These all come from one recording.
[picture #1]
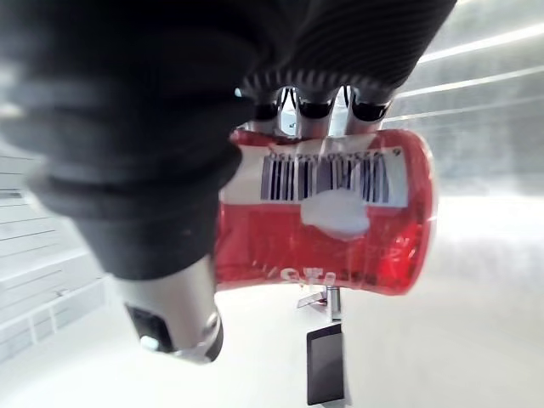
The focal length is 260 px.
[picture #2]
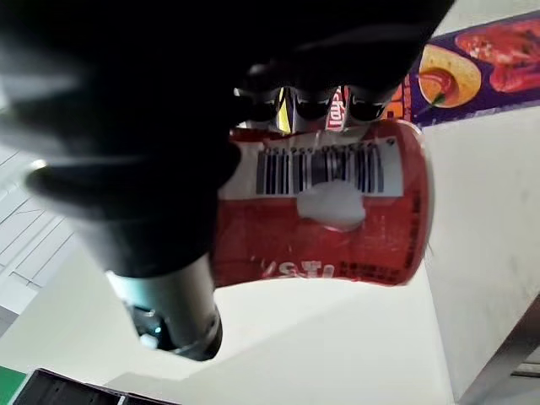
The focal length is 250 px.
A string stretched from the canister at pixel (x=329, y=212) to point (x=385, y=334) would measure 0.559 metres.
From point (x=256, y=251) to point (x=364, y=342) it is 0.552 metres.
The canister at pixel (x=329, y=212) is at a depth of 0.091 metres.
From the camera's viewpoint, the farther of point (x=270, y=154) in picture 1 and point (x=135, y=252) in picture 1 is point (x=270, y=154) in picture 1.
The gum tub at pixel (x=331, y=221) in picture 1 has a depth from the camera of 0.097 metres.
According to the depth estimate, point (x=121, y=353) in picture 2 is 0.731 metres from the camera.
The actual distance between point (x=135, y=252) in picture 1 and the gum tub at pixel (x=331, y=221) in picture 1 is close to 0.067 metres.
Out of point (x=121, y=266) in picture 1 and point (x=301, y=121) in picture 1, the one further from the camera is point (x=301, y=121) in picture 1.
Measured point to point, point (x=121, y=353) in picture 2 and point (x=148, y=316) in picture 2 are 0.839 metres apart.
